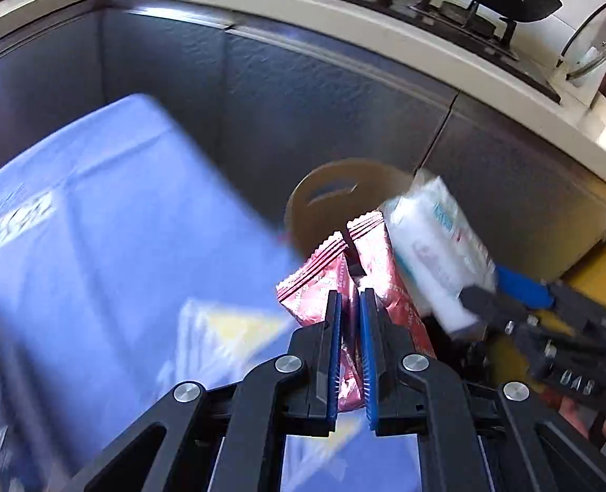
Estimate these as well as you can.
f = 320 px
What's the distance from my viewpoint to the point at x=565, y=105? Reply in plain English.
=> The range from the camera to the point at x=565, y=105 is 367 millimetres.
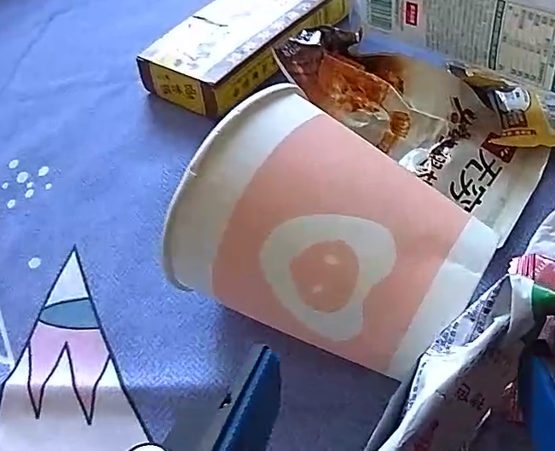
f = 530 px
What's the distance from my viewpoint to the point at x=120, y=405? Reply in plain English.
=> The range from the camera to the point at x=120, y=405 is 177 millimetres.
